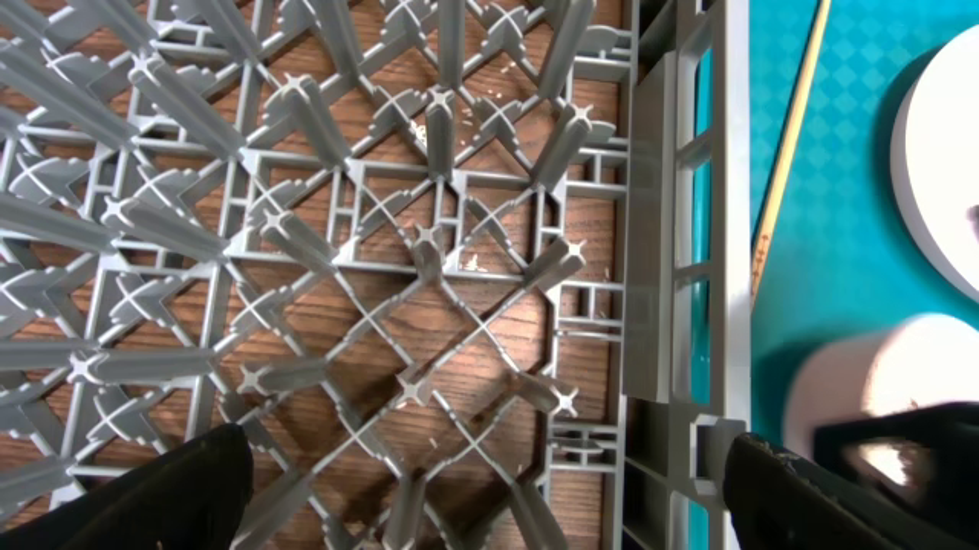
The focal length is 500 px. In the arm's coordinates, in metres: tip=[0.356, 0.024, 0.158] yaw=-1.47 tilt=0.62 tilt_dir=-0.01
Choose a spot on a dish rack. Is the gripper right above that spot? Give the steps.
Dish rack: pixel (383, 229)
Where the gripper would land: (461, 394)
Error right in the picture ~ -0.043 m
Error up in the picture ~ 0.083 m
Picture right, in the arm's axes = (cos(yaw), sin(yaw)) = (cos(-1.47), sin(-1.47)) = (0.101, -0.995)
Picture up, in the arm's axes = (-sin(yaw), cos(yaw)) = (0.995, 0.101)
Move = error right * picture right + error up * picture up = -0.043 * (0.101, -0.995) + 0.083 * (0.995, 0.101) = (0.078, 0.051) m
Target = tip + move = (0.356, 0.024) + (0.078, 0.051) = (0.434, 0.075) m
Length of the move = sqrt(0.078**2 + 0.051**2) = 0.093 m
Lined up (within 0.02 m)? 0.093 >= 0.02, so no
